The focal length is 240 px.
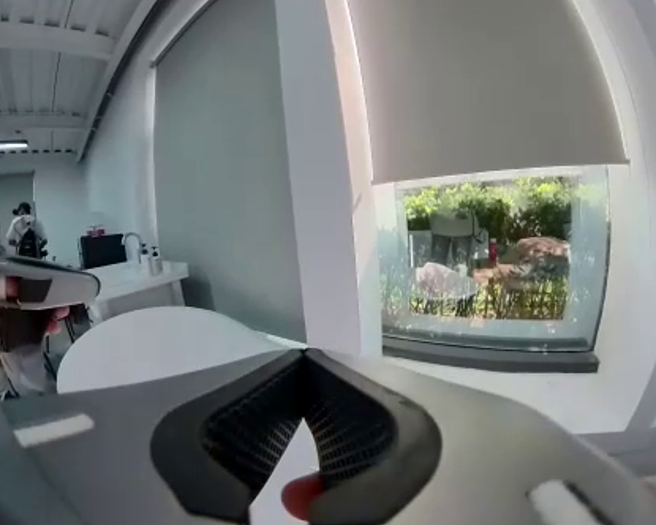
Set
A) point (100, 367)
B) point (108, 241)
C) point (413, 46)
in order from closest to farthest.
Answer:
point (413, 46), point (100, 367), point (108, 241)

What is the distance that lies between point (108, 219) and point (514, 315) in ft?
11.058

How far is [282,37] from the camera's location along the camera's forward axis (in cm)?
60.4

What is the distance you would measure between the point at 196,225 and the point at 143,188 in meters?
0.761

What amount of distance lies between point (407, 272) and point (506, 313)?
1.390ft

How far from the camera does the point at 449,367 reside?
0.834 m

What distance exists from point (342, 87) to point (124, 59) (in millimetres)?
2670

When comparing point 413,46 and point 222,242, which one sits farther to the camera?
point 222,242

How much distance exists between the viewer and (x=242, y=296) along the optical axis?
4.006ft

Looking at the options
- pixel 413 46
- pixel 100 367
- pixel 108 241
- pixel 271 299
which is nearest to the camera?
pixel 413 46

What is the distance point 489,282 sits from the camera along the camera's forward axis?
0.820m

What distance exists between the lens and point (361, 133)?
676 millimetres

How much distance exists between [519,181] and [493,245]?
0.245 m

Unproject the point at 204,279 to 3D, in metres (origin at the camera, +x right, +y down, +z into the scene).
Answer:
(-0.768, 0.117, 1.388)

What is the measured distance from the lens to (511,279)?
30.59 inches

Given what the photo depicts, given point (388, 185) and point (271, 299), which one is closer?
point (388, 185)

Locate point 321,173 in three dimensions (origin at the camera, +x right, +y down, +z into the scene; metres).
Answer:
(-0.016, -0.256, 0.654)

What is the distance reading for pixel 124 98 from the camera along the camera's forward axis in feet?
4.847

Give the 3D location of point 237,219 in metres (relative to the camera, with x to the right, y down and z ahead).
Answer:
(-0.446, -0.211, 1.116)

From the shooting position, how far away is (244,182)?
1043 millimetres

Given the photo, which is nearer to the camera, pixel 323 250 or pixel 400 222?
pixel 323 250

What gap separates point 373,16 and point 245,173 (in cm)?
83.8

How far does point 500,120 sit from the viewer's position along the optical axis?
0.517 m
